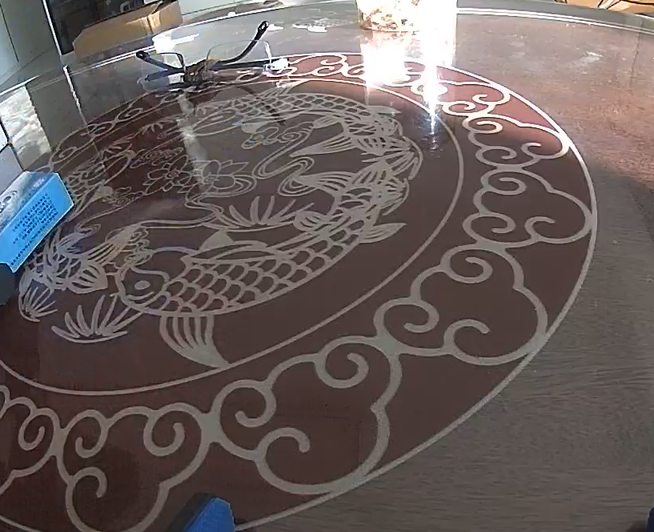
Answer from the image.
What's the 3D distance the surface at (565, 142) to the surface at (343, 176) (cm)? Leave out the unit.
10.9

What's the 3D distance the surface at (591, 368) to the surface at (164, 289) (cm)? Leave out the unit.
15.2

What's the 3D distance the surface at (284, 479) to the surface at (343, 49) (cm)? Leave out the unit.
32.0

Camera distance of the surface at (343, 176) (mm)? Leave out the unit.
216

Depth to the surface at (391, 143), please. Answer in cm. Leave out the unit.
23.1

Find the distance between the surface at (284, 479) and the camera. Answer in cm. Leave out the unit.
12.0

